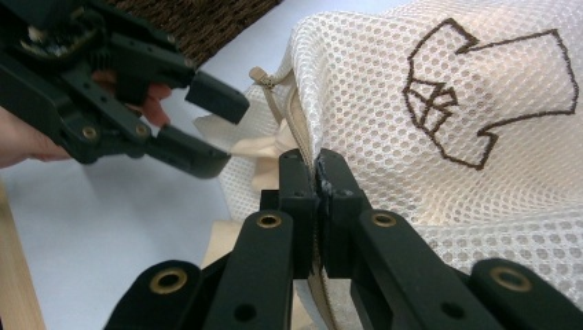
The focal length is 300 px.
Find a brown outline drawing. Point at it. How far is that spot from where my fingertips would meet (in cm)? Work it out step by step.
Where the fingertips would meet: pixel (314, 182), depth ≈ 11.2 cm
Brown outline drawing: pixel (468, 47), depth ≈ 15.3 cm
Ahead = object depth − fingertip depth = 15.3 − 11.2 = 4.1 cm
Right of the fingertips ≈ 8.2 cm
Down from the fingertips ≈ -6.7 cm
Total distance = √(ahead² + right² + down²) = √(4.1² + 8.2² + (-6.7)²) = 11.4 cm
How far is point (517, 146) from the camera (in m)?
0.16
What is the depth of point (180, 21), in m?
0.29
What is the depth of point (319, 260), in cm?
9.0
